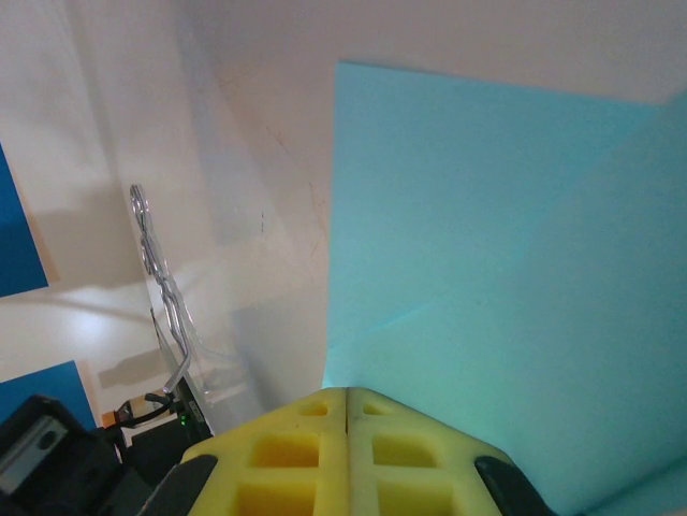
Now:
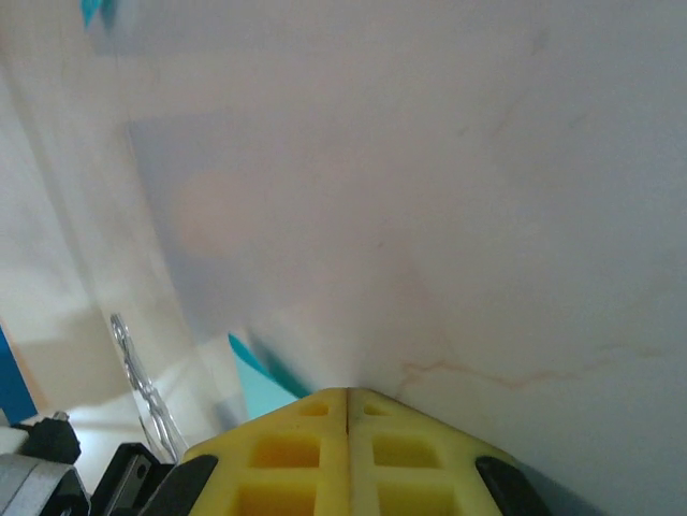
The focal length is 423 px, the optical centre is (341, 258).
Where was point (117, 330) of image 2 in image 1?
[136, 203]
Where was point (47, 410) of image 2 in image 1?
[58, 284]
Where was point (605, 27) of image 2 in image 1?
out of view
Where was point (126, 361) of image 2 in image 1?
[142, 241]
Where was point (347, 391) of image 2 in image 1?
on the gripper
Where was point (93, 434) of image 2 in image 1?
[102, 319]
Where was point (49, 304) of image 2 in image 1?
[68, 172]
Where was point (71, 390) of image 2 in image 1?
[84, 268]
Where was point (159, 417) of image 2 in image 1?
[172, 305]
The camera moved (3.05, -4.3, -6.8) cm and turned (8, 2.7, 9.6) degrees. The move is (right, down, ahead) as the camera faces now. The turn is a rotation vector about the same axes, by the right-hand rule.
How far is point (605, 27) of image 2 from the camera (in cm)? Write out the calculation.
In image 1: out of view, so can't triangulate
Depth ~ 3.8 cm
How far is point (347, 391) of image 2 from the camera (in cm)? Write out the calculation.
In image 1: it moves with the camera, so can't triangulate
Depth ~ 8.7 cm
